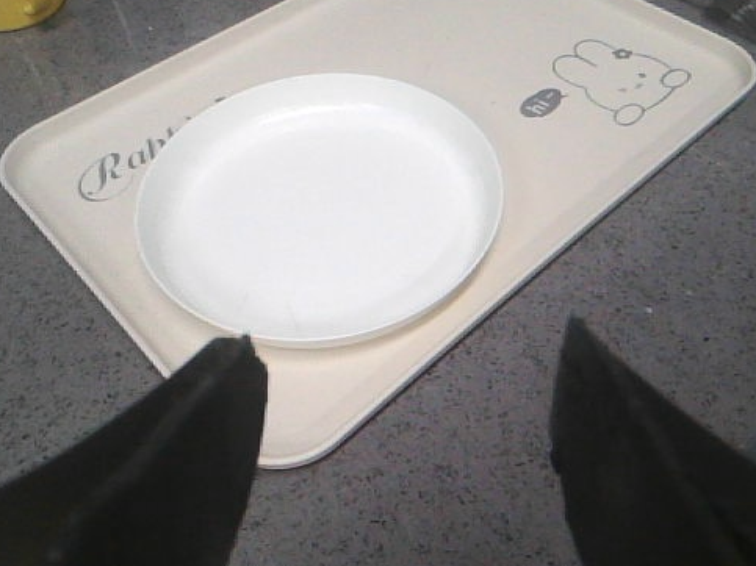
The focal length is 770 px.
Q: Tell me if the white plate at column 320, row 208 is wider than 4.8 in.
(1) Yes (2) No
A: 1
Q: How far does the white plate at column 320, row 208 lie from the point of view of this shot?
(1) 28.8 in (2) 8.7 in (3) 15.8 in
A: 3
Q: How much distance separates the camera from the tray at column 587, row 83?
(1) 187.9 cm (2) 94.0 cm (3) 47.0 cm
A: 3
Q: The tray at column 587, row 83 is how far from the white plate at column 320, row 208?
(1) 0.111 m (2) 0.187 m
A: 2
